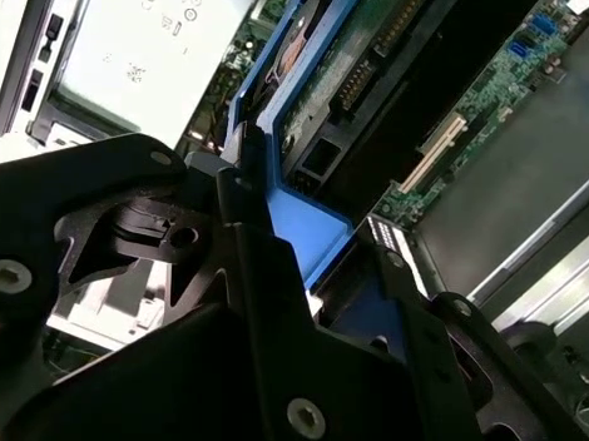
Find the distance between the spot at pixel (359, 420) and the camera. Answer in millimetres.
~75 millimetres
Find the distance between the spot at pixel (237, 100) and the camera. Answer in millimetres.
~217 millimetres
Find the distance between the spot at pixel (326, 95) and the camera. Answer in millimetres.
~139 millimetres
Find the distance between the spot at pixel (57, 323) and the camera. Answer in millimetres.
~591 millimetres
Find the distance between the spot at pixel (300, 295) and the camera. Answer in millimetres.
~89 millimetres
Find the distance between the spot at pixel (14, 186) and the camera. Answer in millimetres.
~79 millimetres
